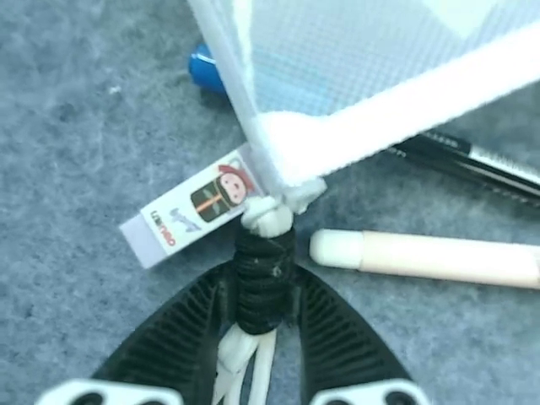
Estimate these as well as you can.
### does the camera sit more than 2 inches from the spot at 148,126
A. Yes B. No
A. Yes

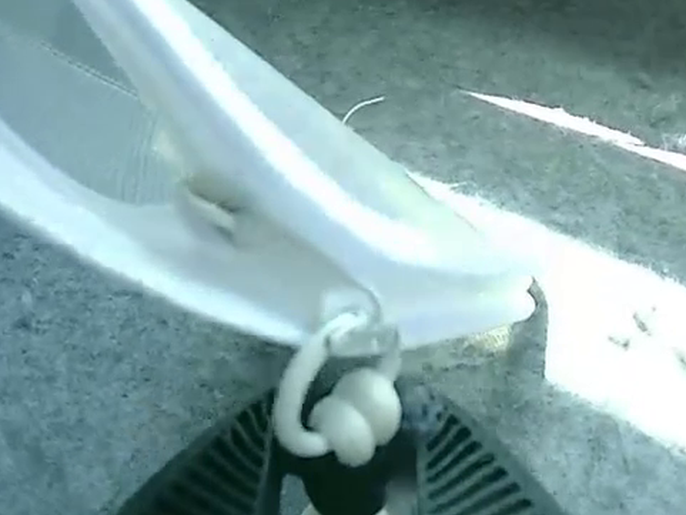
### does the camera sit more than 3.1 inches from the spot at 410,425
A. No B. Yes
B. Yes

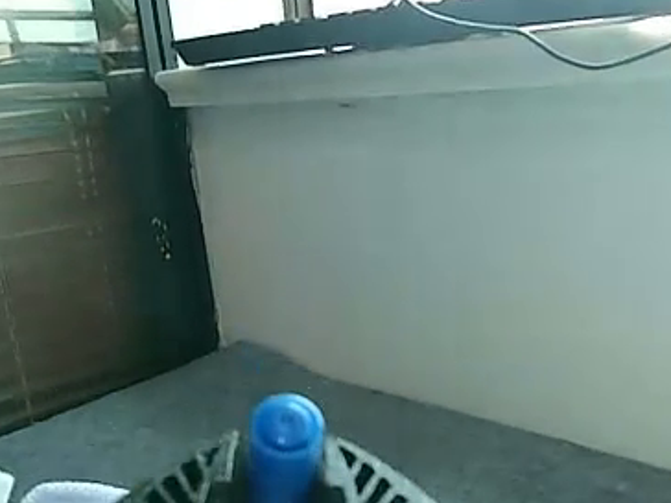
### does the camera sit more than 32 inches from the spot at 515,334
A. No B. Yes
A. No

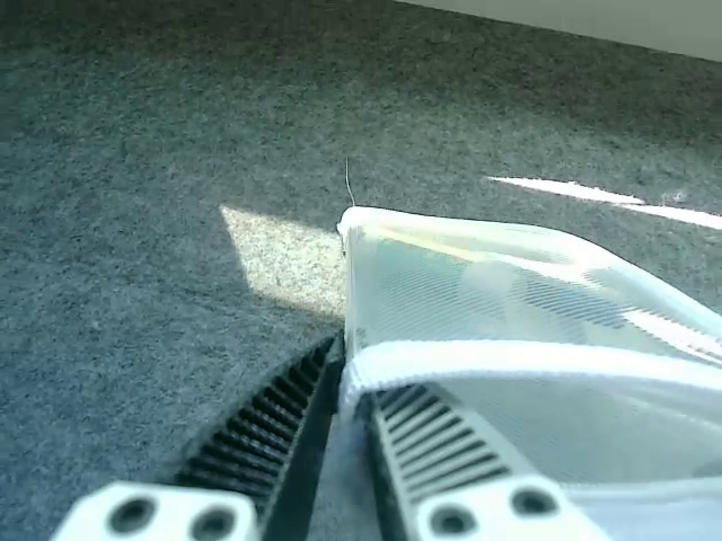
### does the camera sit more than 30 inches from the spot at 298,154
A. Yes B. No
B. No

